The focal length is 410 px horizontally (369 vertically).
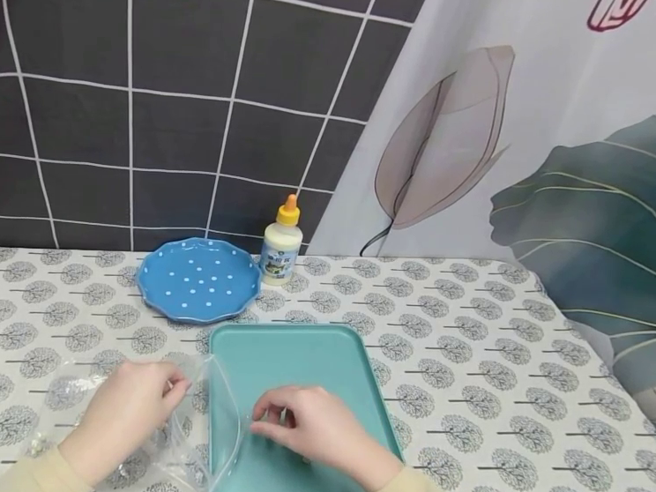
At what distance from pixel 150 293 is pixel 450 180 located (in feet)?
1.602

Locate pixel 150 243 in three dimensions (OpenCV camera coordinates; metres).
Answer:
(-0.297, -0.006, 0.657)

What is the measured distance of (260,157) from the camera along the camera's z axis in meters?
0.589

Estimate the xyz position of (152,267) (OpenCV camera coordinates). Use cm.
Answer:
(-27.6, 3.7, 61.8)

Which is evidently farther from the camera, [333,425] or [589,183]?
[589,183]

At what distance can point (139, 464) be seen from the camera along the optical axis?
0.412 metres

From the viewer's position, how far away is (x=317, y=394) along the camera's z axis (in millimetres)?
417

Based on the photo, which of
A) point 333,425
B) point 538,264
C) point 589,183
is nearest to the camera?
point 333,425

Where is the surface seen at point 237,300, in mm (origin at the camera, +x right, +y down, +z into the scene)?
(-137, 94, 622)

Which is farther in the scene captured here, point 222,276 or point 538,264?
point 538,264

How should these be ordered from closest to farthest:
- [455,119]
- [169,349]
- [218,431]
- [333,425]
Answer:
[333,425], [218,431], [169,349], [455,119]

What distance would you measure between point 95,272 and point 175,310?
0.154 m

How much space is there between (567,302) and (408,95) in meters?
0.477

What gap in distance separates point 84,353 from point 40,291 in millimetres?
146

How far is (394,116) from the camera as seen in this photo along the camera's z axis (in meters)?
0.593

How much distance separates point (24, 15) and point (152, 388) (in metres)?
0.438

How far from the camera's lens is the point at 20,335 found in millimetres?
479

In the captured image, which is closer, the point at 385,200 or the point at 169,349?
the point at 169,349

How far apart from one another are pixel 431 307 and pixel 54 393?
1.866ft

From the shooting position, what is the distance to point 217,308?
60.2cm

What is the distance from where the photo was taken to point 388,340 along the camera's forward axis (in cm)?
64.0

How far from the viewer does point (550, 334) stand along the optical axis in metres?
0.727

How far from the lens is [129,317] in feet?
1.803
